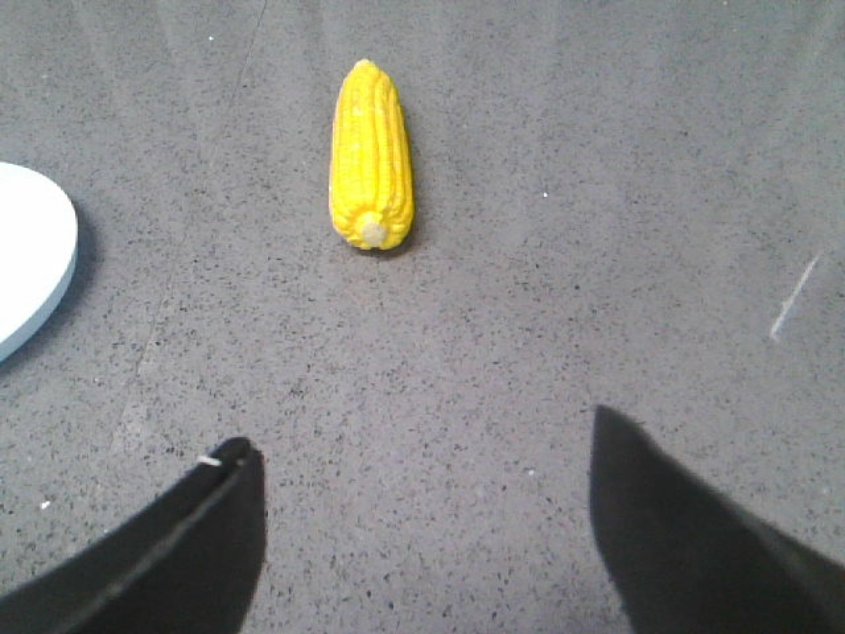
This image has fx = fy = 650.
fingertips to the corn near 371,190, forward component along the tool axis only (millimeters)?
about 265 millimeters
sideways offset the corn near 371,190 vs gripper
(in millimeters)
31 millimeters to the left
